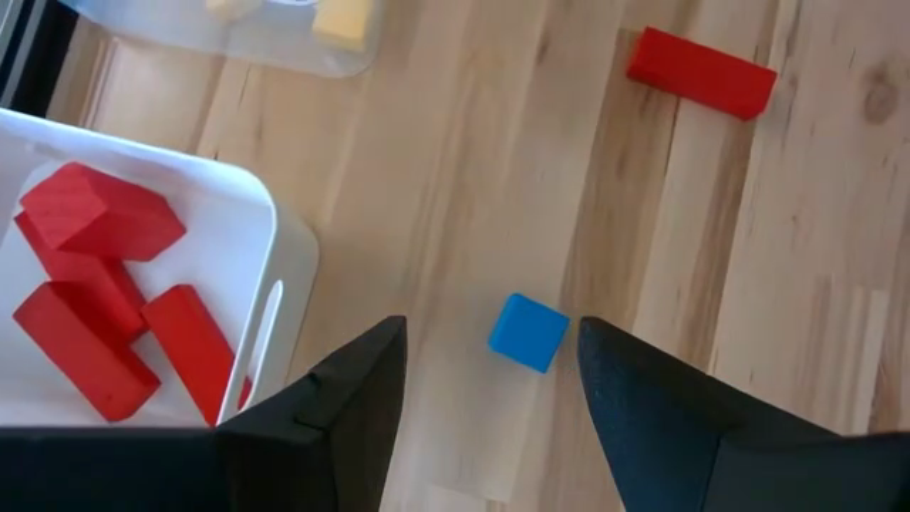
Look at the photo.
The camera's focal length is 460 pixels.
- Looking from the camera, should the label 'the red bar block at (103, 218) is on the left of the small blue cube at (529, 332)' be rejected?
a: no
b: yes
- a
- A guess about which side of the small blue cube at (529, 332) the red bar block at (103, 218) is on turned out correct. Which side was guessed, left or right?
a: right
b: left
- b
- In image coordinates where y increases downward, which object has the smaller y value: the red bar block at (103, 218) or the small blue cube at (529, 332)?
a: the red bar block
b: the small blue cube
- a
